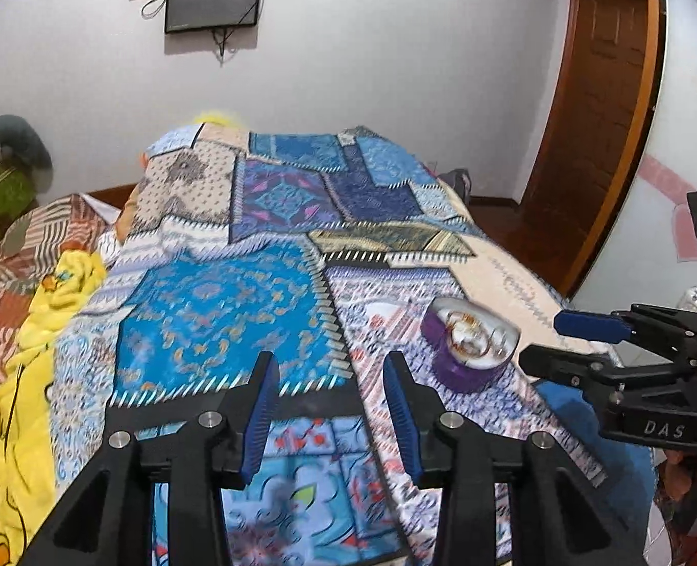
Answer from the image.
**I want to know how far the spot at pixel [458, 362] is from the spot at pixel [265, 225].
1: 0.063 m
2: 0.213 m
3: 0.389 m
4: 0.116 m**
3

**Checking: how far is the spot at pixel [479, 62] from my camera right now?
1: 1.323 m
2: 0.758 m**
1

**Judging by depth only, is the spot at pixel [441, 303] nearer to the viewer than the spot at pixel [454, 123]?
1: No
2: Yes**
2

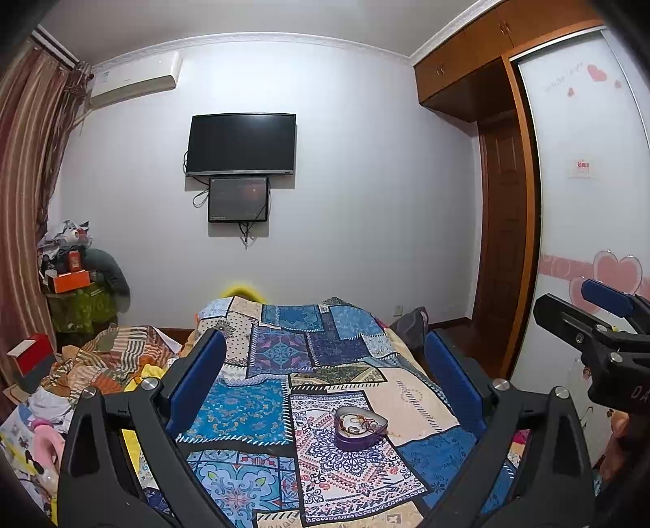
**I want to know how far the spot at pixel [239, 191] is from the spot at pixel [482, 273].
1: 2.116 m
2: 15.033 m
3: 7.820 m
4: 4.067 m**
1

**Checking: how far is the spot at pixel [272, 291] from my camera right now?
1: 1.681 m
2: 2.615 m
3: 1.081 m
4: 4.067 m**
1

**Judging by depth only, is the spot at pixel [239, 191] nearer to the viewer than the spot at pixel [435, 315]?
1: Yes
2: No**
1

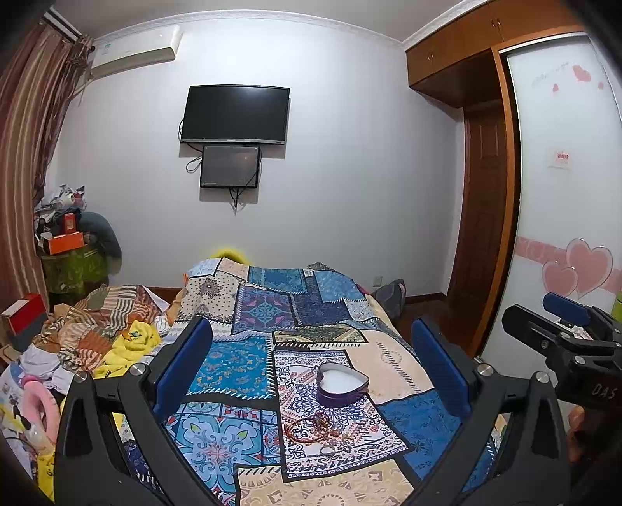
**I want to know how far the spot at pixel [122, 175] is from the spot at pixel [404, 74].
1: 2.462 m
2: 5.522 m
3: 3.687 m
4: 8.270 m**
1

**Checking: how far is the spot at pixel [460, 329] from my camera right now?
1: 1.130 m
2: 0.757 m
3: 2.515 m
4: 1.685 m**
4

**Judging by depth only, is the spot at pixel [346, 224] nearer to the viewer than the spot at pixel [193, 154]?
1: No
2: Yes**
1

